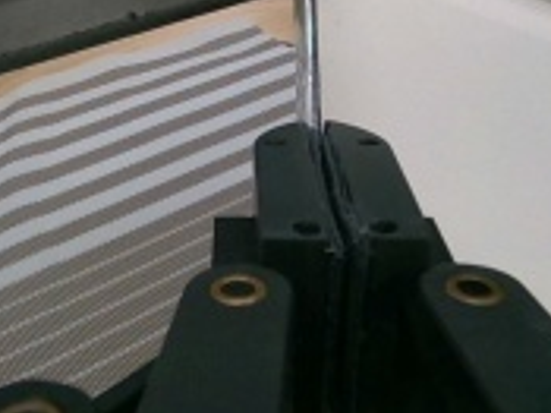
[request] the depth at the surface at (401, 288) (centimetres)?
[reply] 8.0 centimetres
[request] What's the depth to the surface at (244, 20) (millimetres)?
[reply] 534 millimetres
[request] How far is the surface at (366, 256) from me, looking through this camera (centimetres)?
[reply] 7.9 centimetres
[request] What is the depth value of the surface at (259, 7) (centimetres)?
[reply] 57.2 centimetres
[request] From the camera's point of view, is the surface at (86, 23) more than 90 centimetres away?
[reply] yes
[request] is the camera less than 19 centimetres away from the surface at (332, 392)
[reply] yes
